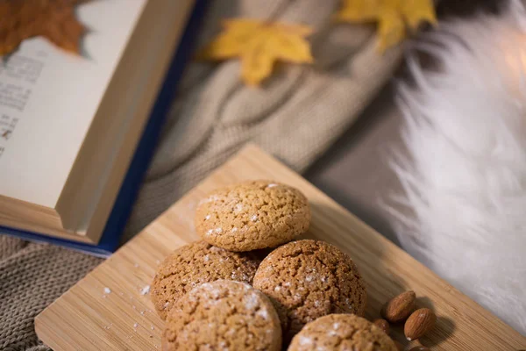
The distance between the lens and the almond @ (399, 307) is 40.7 cm.
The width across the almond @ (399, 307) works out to 1.3 cm.
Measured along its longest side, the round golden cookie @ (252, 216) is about 6.3 cm.
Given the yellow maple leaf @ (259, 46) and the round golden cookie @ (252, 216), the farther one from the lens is the yellow maple leaf.
